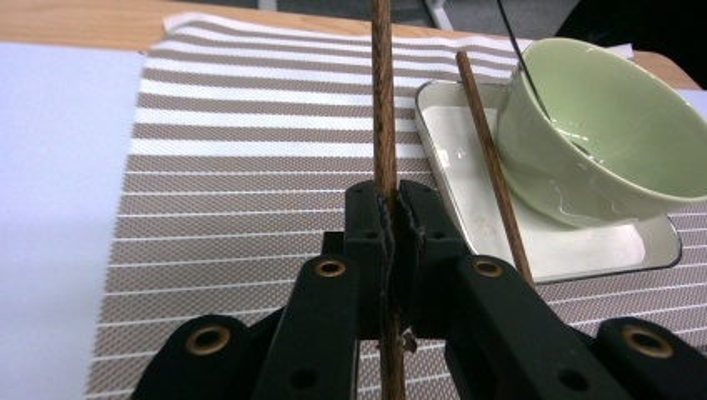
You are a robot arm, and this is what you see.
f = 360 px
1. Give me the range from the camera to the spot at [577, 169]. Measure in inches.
Approximately 6.6 in.
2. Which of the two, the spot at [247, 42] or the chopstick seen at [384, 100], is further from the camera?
Probably the spot at [247, 42].
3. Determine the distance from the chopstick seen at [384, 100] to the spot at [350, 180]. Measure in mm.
Looks like 108 mm.
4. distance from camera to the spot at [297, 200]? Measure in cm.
Approximately 19.6 cm.
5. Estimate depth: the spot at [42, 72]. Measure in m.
It's roughly 0.204 m from the lens.
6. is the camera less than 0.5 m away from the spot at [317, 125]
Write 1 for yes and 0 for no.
1
